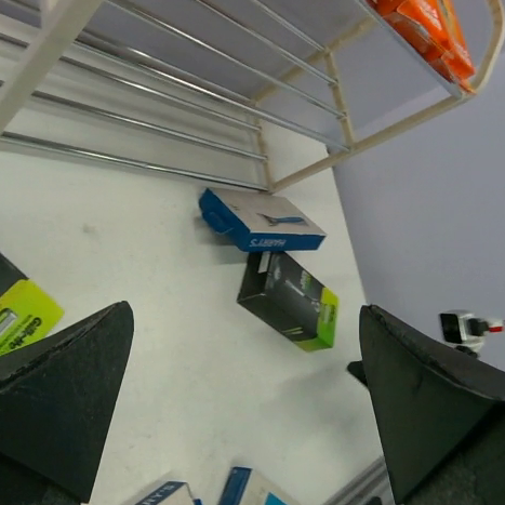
Lateral shift needed to align the end effector with the metal rail at <8, 137> (cm)? -> left: 25.6 cm
How far forward is the metal rail at <8, 137>, measured from the fingertips along where the gripper points (cm)? -> ~28.1 cm
